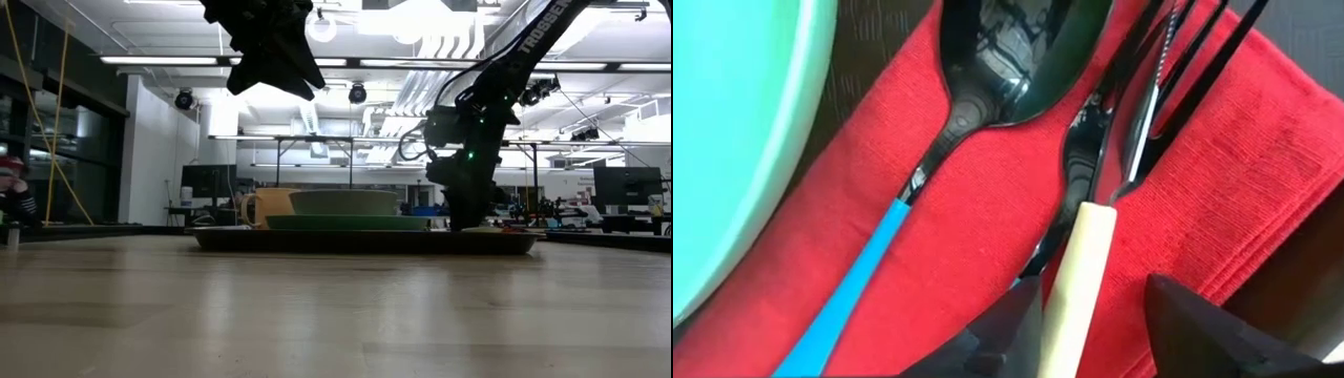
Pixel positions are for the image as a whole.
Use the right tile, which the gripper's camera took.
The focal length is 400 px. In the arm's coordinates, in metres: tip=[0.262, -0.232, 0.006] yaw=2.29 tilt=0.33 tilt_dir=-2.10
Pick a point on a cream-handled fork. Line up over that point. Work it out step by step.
Cream-handled fork: pixel (1066, 296)
Going straight down, the gripper lands at: (1093, 291)
Gap right in the picture ≈ -0.007 m
Gap up in the picture ≈ 0.001 m
Picture right, in the arm's axes = (cos(yaw), sin(yaw)) = (cos(2.29), sin(2.29)) = (-0.659, 0.752)
Picture up, in the arm's axes = (-sin(yaw), cos(yaw)) = (-0.752, -0.659)
Move = gap right × picture right + gap up × picture up = -0.007 × (-0.659, 0.752) + 0.001 × (-0.752, -0.659) = (0.004, -0.006) m
New position = tip + move = (0.262, -0.232) + (0.004, -0.006) = (0.266, -0.238) m
Length of the move = √(0.004² + (-0.006)²) = 0.007 m
Lined up before moving (within 0.02 m)? 0.007 < 0.02, so yes
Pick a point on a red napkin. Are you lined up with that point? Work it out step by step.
Red napkin: pixel (961, 210)
Going straight down, the gripper lands at: (1093, 291)
Gap right in the picture ≈ -0.038 m
Gap up in the picture ≈ 0.022 m
Picture right, in the arm's axes = (cos(yaw), sin(yaw)) = (cos(2.29), sin(2.29)) = (-0.659, 0.752)
Picture up, in the arm's axes = (-sin(yaw), cos(yaw)) = (-0.752, -0.659)
Move = gap right × picture right + gap up × picture up = -0.038 × (-0.659, 0.752) + 0.022 × (-0.752, -0.659) = (0.008, -0.043) m
New position = tip + move = (0.262, -0.232) + (0.008, -0.043) = (0.270, -0.275) m
Length of the move = √(0.008² + (-0.043)²) = 0.044 m
Lined up (within 0.02 m)? 0.044 ≥ 0.02, so no
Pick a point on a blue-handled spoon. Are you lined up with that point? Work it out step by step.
Blue-handled spoon: pixel (850, 296)
Going straight down, the gripper lands at: (1093, 291)
Gap right in the picture ≈ -0.071 m
Gap up in the picture ≈ -0.004 m
Picture right, in the arm's axes = (cos(yaw), sin(yaw)) = (cos(2.29), sin(2.29)) = (-0.659, 0.752)
Picture up, in the arm's axes = (-sin(yaw), cos(yaw)) = (-0.752, -0.659)
Move = gap right × picture right + gap up × picture up = -0.071 × (-0.659, 0.752) + (-0.004) × (-0.752, -0.659) = (0.050, -0.051) m
New position = tip + move = (0.262, -0.232) + (0.050, -0.051) = (0.312, -0.283) m
Length of the move = √(0.050² + (-0.051)²) = 0.071 m
Lined up (within 0.02 m)? 0.071 ≥ 0.02, so no
